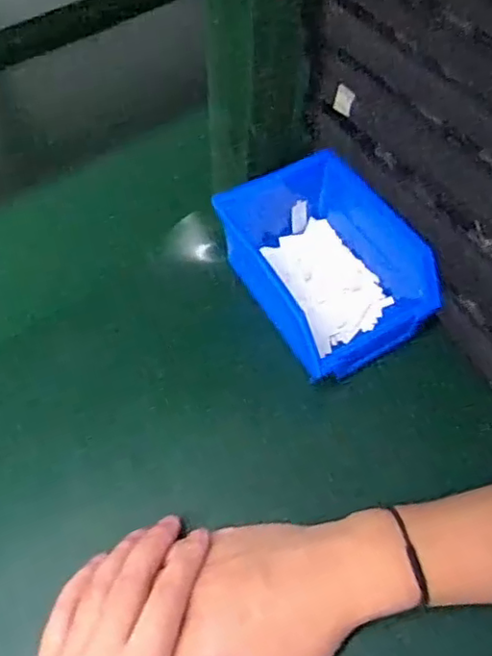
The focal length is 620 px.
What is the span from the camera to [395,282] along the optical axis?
0.448m

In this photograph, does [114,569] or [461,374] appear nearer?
[114,569]

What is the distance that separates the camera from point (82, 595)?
1.110 feet

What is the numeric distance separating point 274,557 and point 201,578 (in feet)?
0.129

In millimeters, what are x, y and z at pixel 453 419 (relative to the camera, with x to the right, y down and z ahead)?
(146, 63, 435)

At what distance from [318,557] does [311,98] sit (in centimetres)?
30.8

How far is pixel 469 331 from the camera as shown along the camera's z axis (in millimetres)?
409

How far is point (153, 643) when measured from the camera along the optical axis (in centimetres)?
30.9

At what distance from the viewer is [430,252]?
404 millimetres

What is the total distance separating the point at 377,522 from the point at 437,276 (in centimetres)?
16.6

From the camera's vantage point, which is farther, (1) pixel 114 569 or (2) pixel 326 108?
(2) pixel 326 108

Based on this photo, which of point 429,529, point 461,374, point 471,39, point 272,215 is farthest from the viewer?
point 272,215

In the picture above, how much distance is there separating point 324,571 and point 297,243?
0.254m

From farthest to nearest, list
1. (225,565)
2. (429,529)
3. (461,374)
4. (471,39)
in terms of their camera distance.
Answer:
(461,374)
(429,529)
(225,565)
(471,39)

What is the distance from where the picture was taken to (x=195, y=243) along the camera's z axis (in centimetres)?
49.8

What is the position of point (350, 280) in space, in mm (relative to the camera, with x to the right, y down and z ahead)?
(80, -37, 466)

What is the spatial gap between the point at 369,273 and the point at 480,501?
17.8cm

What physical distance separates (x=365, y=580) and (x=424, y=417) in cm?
15.2

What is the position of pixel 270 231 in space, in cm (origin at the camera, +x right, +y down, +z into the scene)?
(2.0, -7.9, 49.3)

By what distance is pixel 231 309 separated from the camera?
1.596 feet

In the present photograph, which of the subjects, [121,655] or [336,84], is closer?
[121,655]

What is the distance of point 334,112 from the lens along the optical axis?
429 mm

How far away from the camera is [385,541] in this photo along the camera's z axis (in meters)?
0.334
